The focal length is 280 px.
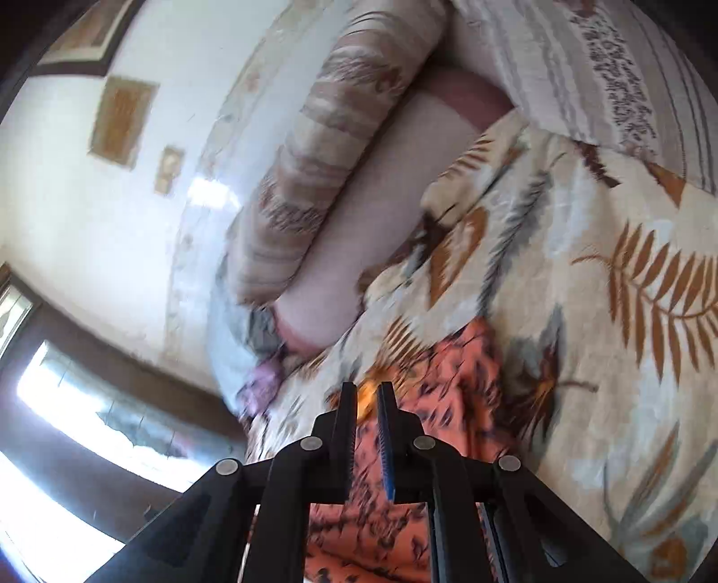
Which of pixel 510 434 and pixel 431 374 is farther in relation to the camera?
pixel 431 374

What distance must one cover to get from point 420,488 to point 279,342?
0.789 m

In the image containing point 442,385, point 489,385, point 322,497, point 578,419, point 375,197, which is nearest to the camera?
point 322,497

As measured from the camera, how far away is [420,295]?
0.454 meters

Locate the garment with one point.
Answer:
[448,385]

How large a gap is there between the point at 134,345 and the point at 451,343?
5.322 ft

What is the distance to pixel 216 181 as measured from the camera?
27.49 inches

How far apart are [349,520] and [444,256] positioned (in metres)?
0.441

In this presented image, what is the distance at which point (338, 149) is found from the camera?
1.245 ft

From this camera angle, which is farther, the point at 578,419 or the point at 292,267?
the point at 292,267

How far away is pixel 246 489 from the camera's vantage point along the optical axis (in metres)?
0.062

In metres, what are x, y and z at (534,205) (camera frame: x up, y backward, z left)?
(0.145, -0.291, -0.225)

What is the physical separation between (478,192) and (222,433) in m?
1.504

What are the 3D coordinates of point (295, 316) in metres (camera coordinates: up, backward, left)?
(-0.003, -0.702, 0.177)

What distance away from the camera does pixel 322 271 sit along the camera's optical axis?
0.608 m

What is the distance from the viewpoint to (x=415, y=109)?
40.0cm

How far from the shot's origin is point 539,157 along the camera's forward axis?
0.969 ft

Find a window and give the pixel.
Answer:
(90,404)

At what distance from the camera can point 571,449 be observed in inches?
6.33
